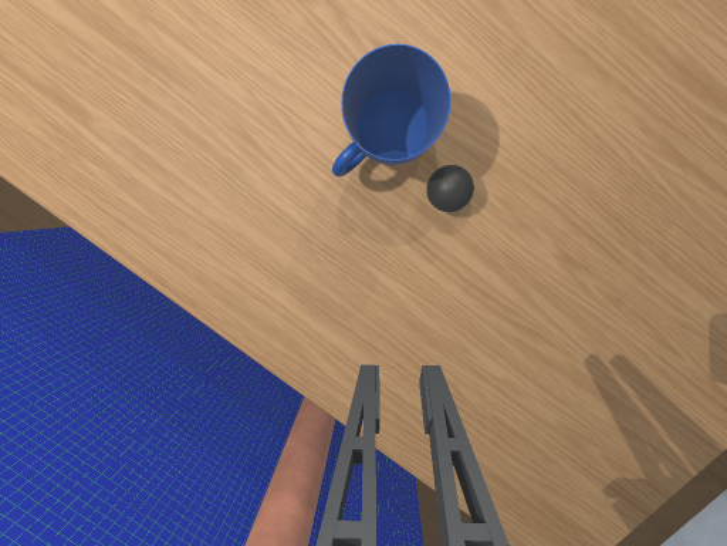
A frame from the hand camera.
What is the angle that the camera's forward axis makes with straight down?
11°

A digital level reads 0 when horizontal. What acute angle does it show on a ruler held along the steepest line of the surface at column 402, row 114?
0°

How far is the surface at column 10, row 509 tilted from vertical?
0°

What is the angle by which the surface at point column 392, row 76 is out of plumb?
5°

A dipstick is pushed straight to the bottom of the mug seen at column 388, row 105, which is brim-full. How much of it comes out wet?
8.8 centimeters

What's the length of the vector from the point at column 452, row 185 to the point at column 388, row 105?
10.1 centimeters

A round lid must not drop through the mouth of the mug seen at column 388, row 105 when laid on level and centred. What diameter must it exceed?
7.6 centimeters

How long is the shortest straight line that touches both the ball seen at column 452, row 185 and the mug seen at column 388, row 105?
2.0 centimeters

